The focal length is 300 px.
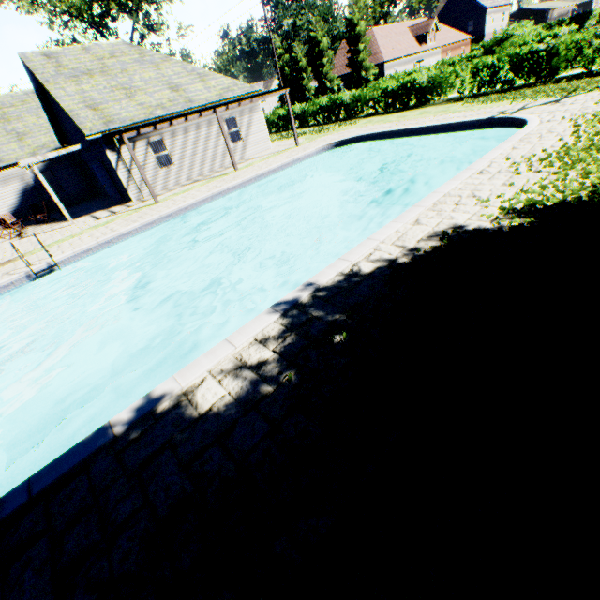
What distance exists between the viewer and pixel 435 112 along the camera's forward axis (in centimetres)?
1678

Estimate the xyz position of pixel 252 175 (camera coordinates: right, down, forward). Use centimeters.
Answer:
(-228, -599, 1446)

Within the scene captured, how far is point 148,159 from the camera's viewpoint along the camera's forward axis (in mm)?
16641

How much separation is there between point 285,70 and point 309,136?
36692 millimetres

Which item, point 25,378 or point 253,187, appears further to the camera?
point 253,187

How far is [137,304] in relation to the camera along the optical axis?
1122cm

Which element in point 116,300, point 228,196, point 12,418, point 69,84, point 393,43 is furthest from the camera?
point 393,43

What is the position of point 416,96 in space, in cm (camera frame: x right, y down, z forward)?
(798, -1394, 2052)

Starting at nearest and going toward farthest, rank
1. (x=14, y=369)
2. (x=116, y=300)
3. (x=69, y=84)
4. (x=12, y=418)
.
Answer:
(x=12, y=418) < (x=14, y=369) < (x=116, y=300) < (x=69, y=84)

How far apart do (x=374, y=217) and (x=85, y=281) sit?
12.3 m

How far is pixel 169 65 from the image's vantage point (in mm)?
18359

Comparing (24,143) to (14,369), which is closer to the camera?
(14,369)

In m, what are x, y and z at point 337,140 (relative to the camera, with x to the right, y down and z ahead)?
(2.10, -9.07, 17.03)

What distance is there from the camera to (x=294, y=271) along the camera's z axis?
10.9m

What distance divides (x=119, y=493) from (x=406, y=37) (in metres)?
61.1

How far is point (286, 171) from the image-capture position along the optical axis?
1572cm

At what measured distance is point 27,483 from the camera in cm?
311

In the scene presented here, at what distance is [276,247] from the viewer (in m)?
13.2

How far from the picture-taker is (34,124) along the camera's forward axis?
21.8m

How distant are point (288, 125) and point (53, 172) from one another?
20723 mm

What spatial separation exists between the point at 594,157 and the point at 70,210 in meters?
26.1

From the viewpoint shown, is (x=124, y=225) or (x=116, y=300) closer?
(x=116, y=300)

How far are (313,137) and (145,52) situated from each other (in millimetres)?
11384
